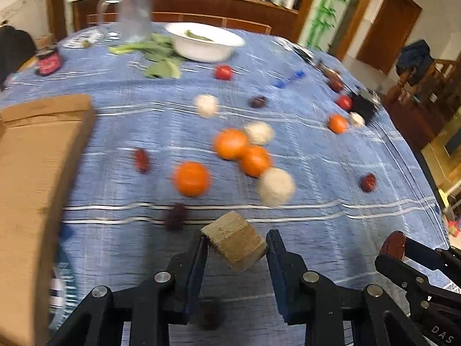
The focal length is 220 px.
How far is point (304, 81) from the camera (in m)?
0.408
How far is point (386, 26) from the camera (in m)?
2.700
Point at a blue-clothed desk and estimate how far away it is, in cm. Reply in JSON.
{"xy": [325, 223], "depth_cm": 21.6}
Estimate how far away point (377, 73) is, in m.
3.441
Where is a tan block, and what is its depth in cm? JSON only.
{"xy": [234, 246], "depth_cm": 10.1}
